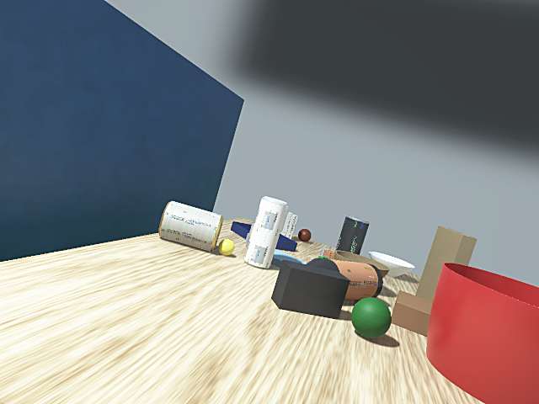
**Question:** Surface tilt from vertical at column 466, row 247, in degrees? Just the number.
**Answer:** 0

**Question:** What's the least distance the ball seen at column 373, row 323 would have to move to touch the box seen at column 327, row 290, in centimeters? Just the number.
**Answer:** 2.4

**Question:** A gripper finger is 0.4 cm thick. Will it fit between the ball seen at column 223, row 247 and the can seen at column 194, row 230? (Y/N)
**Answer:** Y

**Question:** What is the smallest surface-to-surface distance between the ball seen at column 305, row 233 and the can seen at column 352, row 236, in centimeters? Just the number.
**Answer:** 10.5

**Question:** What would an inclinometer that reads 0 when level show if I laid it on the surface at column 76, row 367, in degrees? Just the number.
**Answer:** 0

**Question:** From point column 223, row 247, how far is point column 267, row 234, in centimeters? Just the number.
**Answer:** 9.1

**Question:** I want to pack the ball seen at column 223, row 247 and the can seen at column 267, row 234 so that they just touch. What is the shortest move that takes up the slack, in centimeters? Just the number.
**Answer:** 2.4

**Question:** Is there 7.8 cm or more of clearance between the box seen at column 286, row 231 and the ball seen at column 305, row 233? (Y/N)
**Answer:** N

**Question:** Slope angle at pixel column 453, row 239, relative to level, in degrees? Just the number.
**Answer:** 90

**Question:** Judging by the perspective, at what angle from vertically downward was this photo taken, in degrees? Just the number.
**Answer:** 85

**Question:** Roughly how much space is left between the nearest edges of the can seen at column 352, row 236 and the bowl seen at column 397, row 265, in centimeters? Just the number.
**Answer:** 2.2

